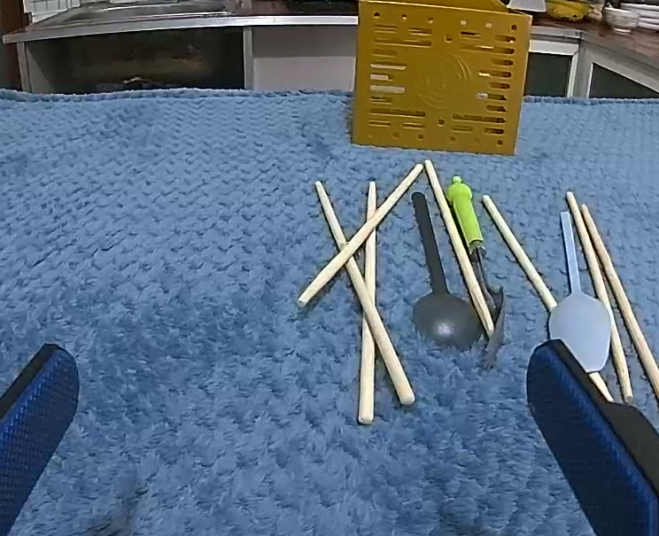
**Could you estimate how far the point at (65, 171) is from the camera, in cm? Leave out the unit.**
40

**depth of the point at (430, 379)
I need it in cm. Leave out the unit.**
24

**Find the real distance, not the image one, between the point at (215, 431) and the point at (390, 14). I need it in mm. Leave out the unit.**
352

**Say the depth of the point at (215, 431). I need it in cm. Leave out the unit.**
21

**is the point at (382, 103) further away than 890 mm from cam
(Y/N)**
N

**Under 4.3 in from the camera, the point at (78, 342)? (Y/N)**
N

